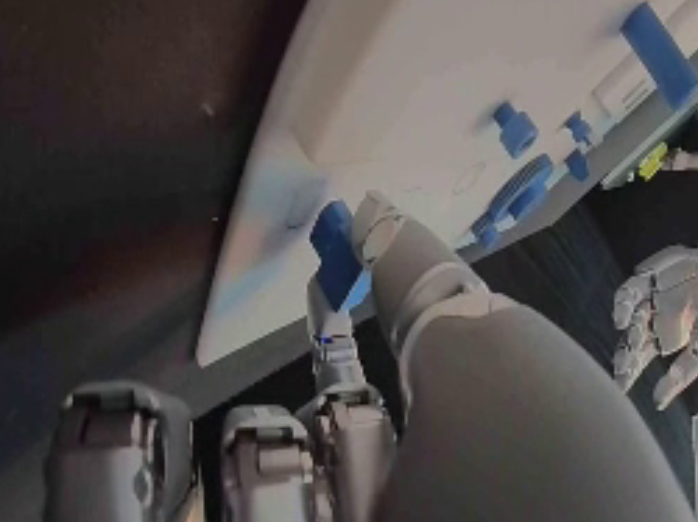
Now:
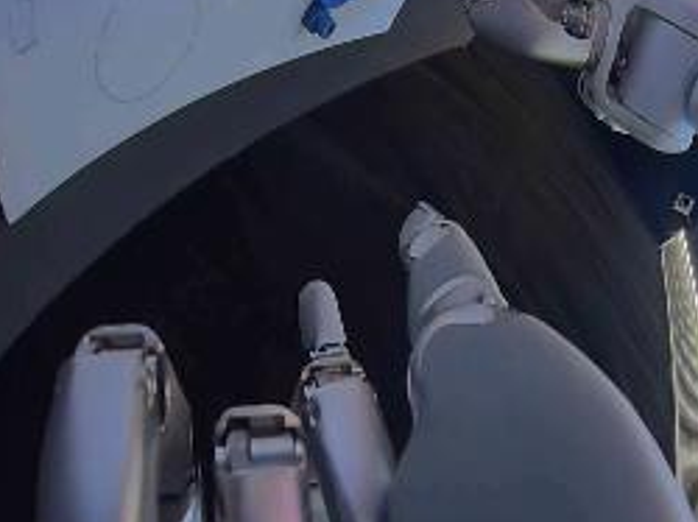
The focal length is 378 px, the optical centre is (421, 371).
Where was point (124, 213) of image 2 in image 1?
[272, 362]
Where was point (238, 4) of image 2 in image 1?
[442, 216]
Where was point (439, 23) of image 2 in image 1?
[542, 211]
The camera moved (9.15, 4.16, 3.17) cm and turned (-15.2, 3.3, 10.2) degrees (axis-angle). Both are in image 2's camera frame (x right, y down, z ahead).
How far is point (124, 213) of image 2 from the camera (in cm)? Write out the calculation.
Same point in image 1: (272, 362)
Lens distortion: too large to triangulate
Depth by eye: about 22.2 cm
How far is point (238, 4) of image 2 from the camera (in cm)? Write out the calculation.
Same point in image 1: (442, 216)
Lens distortion: too large to triangulate
Depth by eye: about 17.1 cm
